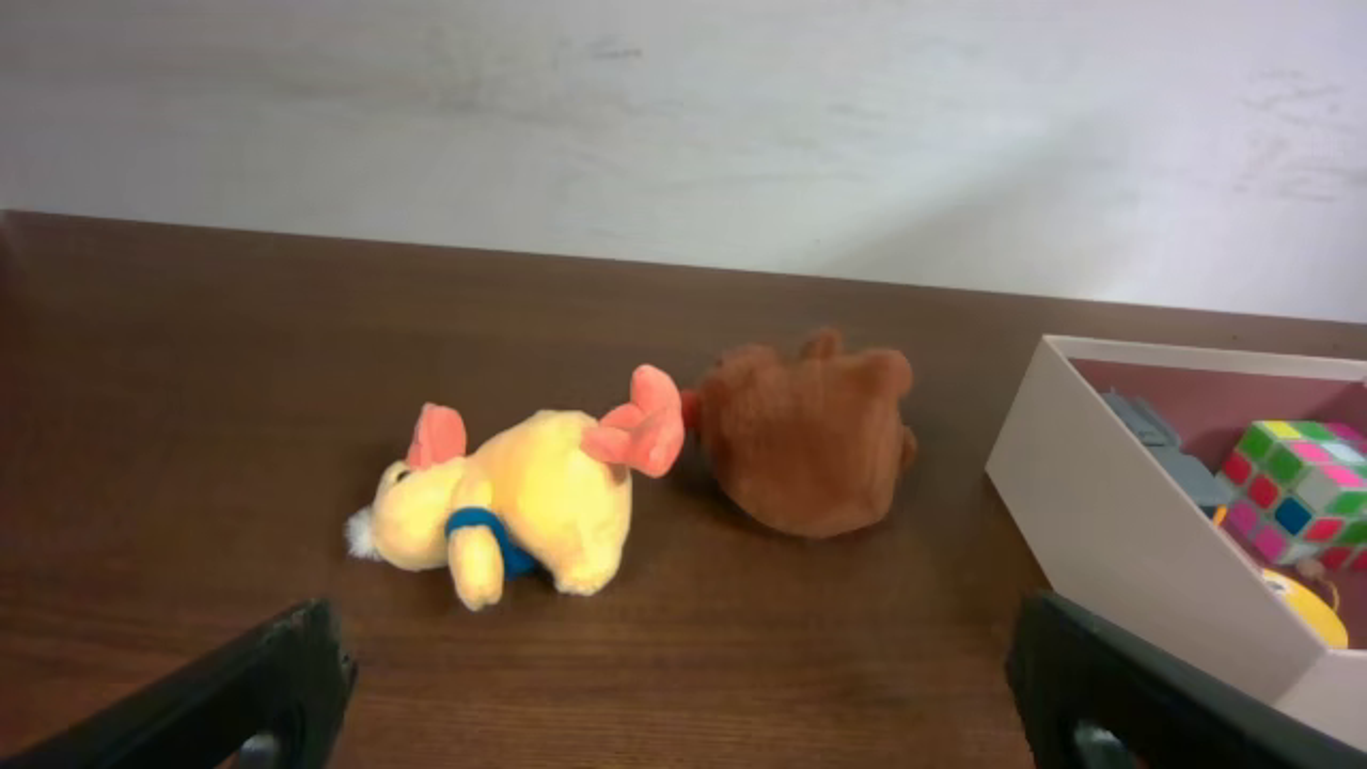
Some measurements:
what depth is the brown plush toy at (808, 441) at roughly 0.325 m
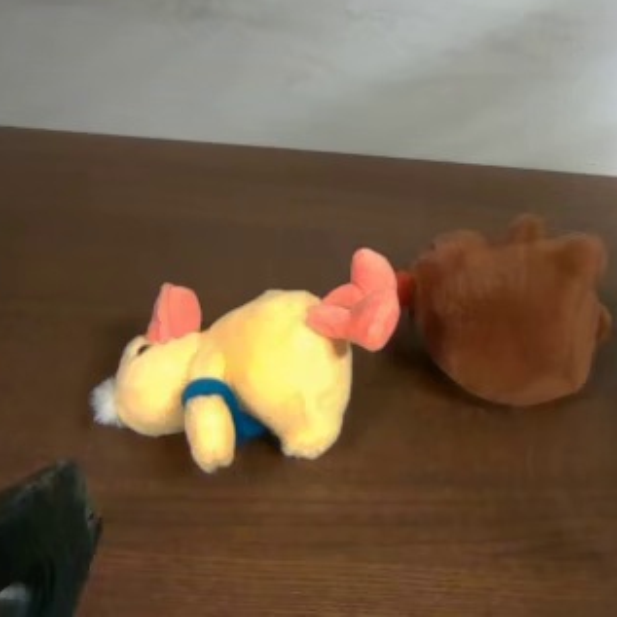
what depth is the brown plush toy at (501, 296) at roughly 0.328 m
